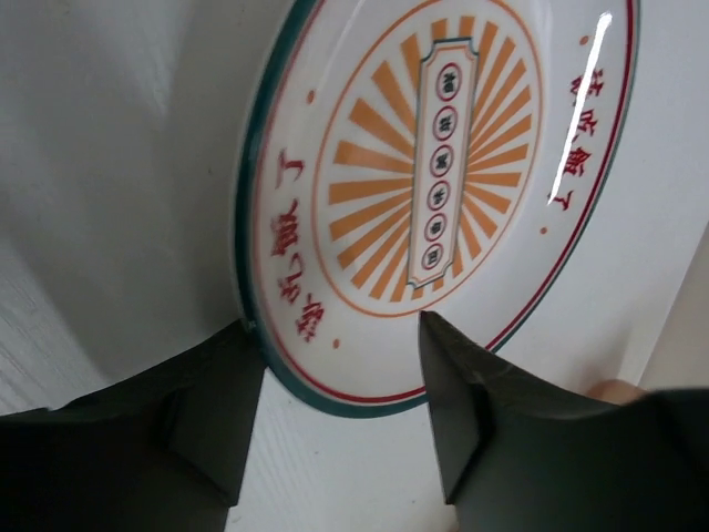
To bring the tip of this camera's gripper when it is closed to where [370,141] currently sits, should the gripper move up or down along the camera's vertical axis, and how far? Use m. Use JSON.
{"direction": "up", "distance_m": 0.058}

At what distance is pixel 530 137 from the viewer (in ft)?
0.618

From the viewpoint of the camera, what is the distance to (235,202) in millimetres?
120

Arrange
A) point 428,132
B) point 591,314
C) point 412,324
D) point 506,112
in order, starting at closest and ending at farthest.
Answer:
point 428,132, point 506,112, point 412,324, point 591,314

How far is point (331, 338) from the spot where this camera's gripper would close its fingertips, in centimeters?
1.7

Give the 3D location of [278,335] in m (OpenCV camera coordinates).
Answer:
(-0.026, 0.021, 0.142)

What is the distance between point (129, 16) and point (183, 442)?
0.286ft

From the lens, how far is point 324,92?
11.8cm

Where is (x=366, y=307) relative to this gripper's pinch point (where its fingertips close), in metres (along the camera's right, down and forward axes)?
(0.009, -0.002, 0.022)

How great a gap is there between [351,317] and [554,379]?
29.0 cm

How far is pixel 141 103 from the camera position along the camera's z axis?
0.098 meters

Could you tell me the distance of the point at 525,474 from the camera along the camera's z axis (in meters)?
0.059

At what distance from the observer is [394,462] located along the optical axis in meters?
0.258

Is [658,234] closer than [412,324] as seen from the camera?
No

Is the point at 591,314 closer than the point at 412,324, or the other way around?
the point at 412,324

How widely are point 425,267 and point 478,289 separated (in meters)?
0.044

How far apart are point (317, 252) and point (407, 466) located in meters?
0.186

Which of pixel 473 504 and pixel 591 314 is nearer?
pixel 473 504

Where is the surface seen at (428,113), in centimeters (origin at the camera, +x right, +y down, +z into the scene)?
(2.4, -5.4, 14.6)

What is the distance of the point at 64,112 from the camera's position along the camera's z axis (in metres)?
0.091

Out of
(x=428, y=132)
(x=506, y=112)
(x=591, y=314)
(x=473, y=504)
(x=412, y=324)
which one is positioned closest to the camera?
(x=473, y=504)

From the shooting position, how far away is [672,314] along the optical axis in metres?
0.608

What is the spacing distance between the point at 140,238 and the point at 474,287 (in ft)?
0.503

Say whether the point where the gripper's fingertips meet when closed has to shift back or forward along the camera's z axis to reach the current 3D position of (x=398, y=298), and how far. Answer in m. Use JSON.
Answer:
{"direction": "forward", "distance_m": 0.033}

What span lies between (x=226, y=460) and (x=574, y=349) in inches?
14.12

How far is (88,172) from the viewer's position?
9.8cm

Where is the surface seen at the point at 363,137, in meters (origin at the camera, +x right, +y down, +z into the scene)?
(0.002, -0.042, 0.134)
